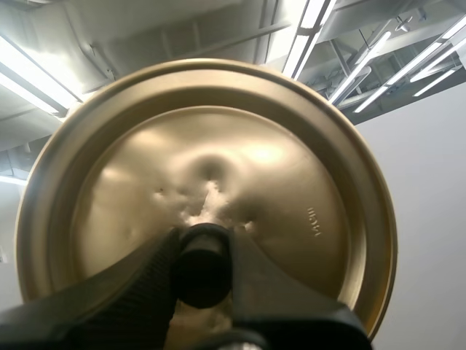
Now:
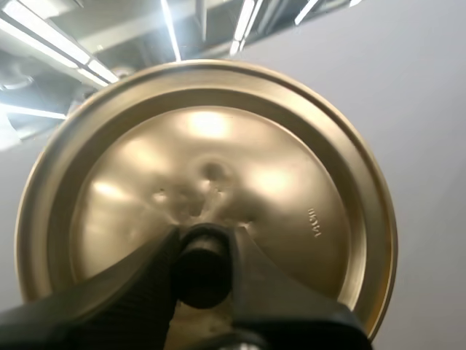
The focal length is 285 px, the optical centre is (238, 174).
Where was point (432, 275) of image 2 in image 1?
out of view
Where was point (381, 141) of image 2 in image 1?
[400, 236]
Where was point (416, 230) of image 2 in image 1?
[452, 332]
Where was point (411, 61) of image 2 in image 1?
[420, 167]
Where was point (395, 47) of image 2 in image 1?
[403, 156]
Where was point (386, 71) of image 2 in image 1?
[398, 175]
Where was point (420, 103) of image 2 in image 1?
[434, 202]
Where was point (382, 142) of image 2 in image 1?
[402, 238]
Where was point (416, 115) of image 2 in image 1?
[432, 213]
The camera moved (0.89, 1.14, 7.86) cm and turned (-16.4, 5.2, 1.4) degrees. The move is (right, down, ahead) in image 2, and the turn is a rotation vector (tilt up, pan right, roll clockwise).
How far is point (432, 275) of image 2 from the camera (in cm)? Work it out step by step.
In image 1: out of view, so can't triangulate
Depth ≈ 54.7 cm
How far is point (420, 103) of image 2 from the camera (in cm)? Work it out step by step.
In image 1: (434, 202)
Lens distortion: small
Without the rotation = (434, 202) rotated by (16.4, -5.2, -1.4) degrees = (400, 116)
Shift in x = 400 − 420 = -20 px
Pixels from centre = 400 − 238 = 162 px
Depth = (focal length × move right − pixels from centre × move ahead) / shift = (285 × 0.89 − 162 × 7.86) / (-20) = (253.65 − 1273.32) / (-20) = -1019.67 / (-20) = 51.0 cm
